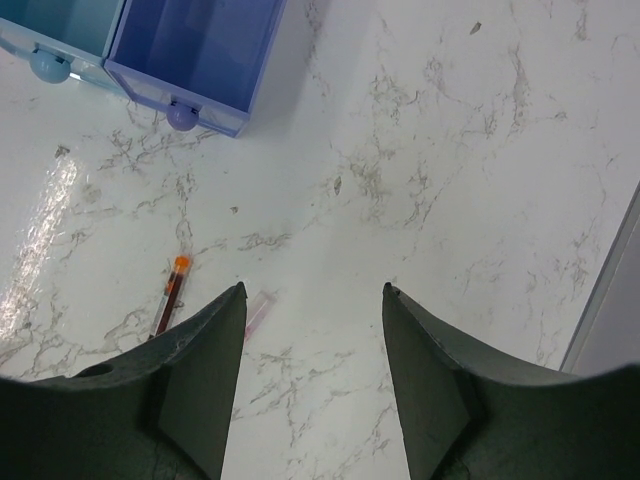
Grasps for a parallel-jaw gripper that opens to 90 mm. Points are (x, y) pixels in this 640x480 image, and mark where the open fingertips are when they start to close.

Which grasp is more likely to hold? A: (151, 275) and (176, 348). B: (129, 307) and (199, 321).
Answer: B

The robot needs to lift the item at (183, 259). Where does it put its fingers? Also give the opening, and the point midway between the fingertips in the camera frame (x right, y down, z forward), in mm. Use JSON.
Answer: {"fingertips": [[154, 284], [189, 297]], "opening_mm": 26, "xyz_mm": [-105, 36, 282]}

